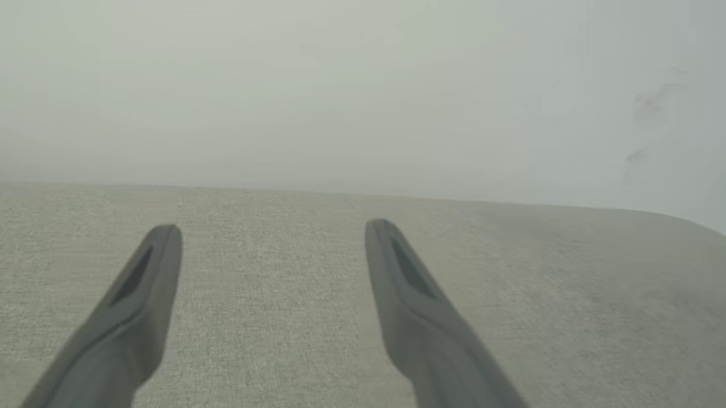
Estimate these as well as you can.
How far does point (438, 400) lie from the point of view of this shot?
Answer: 6.9 centimetres.
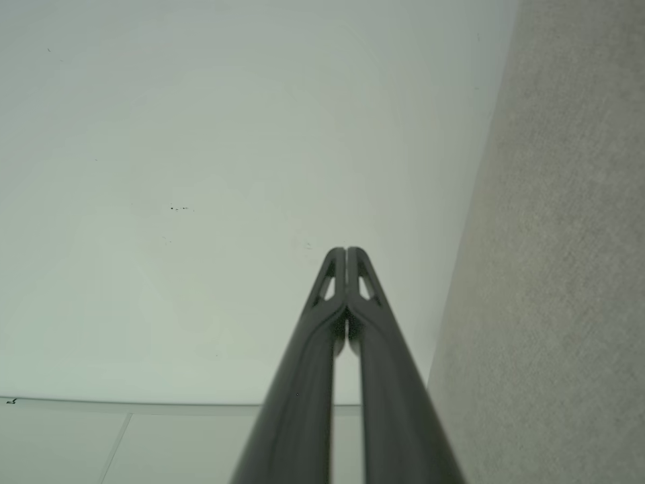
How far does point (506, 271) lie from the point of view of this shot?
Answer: 26.9 centimetres.
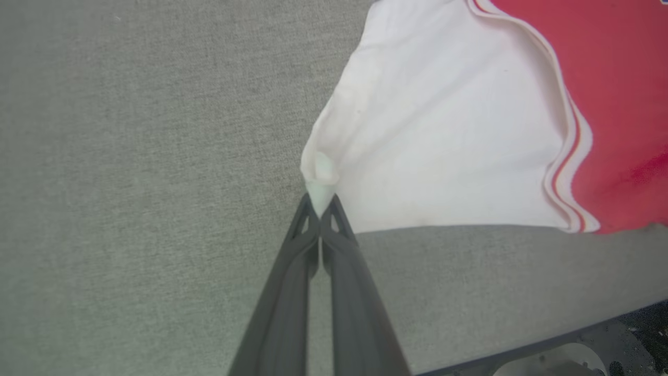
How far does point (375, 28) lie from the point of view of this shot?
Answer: 14.9 centimetres.
